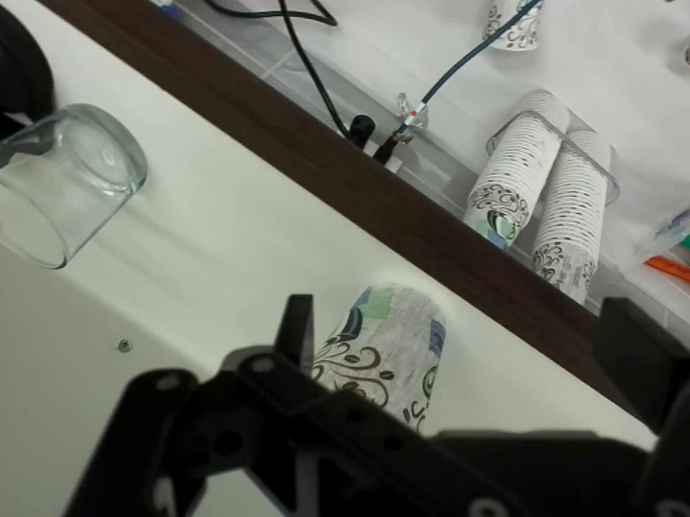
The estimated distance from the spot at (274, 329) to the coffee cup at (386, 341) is 17 cm.
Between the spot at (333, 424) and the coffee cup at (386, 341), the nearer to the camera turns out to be the spot at (333, 424).
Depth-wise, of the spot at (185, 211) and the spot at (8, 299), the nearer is the spot at (185, 211).
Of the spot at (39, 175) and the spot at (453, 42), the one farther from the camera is the spot at (453, 42).
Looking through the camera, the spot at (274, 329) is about 44 cm away.
